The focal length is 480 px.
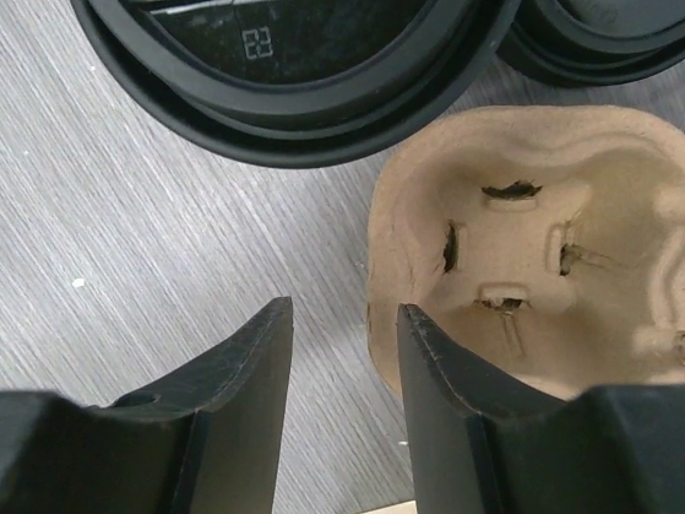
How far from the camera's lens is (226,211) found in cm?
21.3

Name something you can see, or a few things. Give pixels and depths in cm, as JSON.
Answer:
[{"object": "pulp carrier", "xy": [545, 243], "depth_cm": 19.1}]

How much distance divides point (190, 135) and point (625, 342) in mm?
158

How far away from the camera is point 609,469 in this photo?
0.034m

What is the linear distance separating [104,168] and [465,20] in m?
0.181

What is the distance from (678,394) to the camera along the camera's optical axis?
0.112 ft

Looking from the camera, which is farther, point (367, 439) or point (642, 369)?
point (367, 439)

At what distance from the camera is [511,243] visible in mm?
191

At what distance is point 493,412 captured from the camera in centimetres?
6.6

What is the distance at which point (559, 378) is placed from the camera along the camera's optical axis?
0.533ft

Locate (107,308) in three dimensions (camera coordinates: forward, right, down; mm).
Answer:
(229, -112, 24)

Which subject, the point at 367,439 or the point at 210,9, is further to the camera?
the point at 367,439

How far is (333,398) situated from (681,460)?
0.210m

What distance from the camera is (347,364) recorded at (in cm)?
22.7

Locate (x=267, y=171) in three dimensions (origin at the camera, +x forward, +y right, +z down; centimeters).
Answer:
(20.7, -3.2, -3.7)

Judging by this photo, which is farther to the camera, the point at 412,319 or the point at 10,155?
the point at 10,155

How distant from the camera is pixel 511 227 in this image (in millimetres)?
190

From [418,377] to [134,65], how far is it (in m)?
0.082
